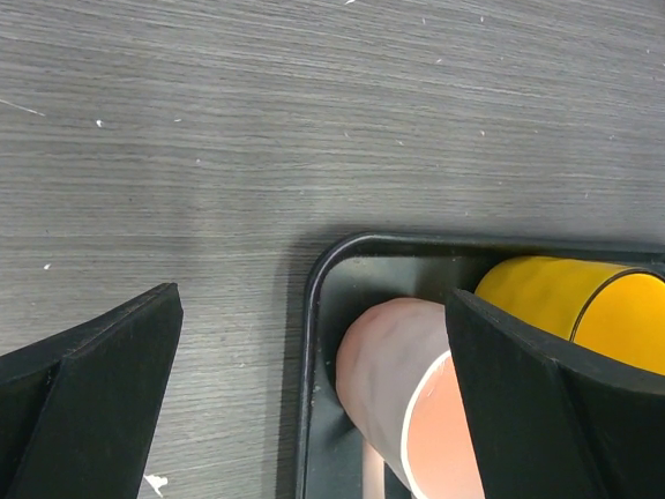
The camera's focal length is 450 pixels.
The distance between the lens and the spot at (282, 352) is 25.8 cm.
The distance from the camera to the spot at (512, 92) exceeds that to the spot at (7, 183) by 9.9 cm.
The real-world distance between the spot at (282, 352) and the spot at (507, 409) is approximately 17.1 cm.
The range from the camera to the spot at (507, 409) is 10.2 cm.
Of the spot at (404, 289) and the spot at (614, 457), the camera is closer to the spot at (614, 457).
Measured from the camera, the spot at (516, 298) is 26.1 cm away.
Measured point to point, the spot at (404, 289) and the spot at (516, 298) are 6.4 cm apart.
